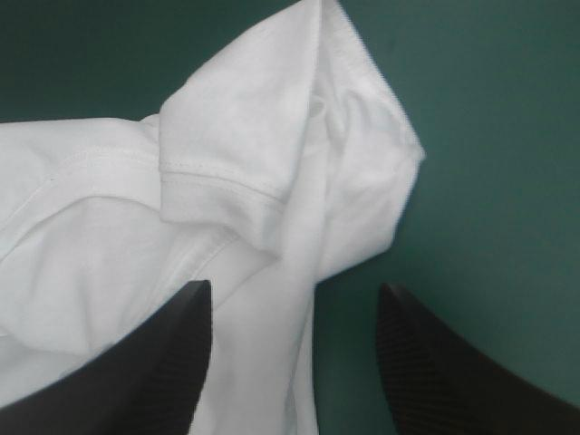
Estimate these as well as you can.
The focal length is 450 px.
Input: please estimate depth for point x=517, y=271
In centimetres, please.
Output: About 18.9 cm
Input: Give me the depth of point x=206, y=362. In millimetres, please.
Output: About 116 mm
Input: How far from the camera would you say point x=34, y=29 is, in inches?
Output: About 10.2 in
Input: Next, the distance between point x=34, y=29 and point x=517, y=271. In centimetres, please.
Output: About 28.1 cm
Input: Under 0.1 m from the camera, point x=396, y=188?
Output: No
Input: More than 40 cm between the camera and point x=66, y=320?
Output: No
